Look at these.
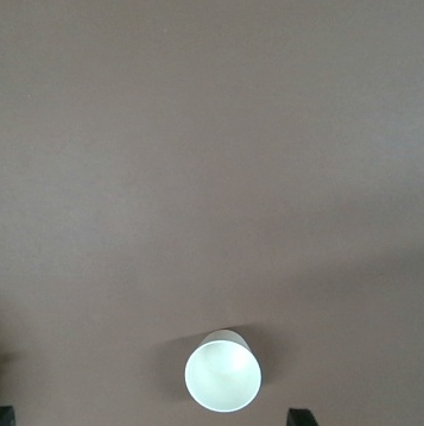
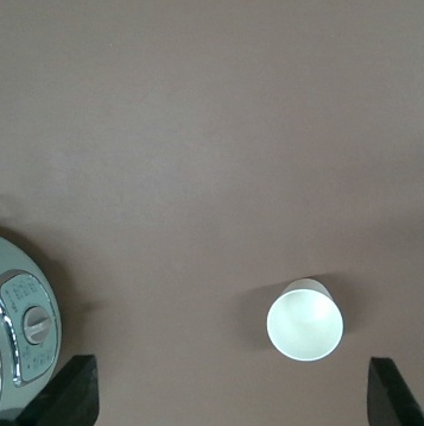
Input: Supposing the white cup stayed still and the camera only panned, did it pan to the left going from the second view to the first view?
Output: No
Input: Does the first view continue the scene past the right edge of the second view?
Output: Yes
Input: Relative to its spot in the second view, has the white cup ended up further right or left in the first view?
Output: Left
